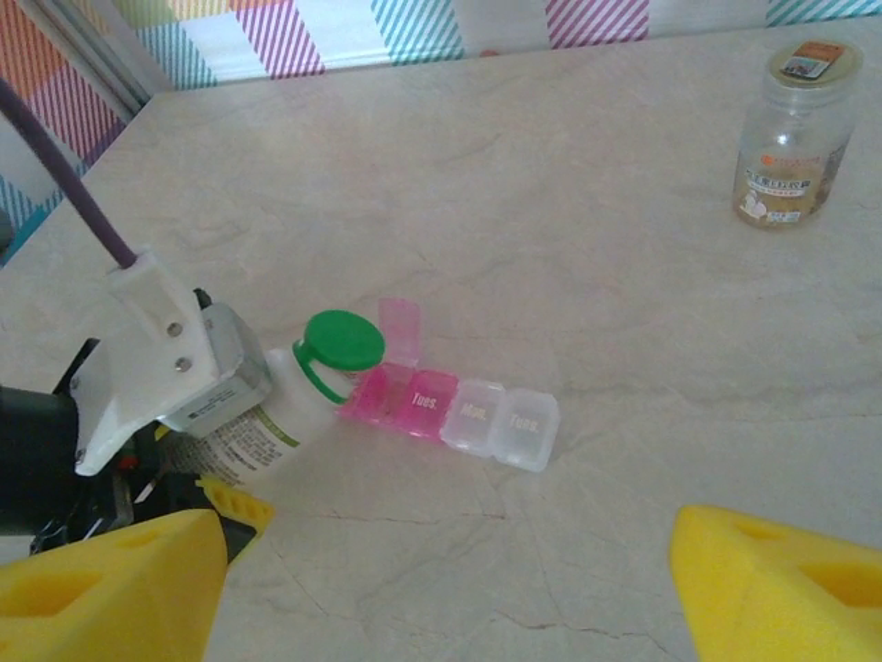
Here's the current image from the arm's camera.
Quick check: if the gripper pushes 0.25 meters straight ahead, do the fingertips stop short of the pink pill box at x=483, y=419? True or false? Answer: false
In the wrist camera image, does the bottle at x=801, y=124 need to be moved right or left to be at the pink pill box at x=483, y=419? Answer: left
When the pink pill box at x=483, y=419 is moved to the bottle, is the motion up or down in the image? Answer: up
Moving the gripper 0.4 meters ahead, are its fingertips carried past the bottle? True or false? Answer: true
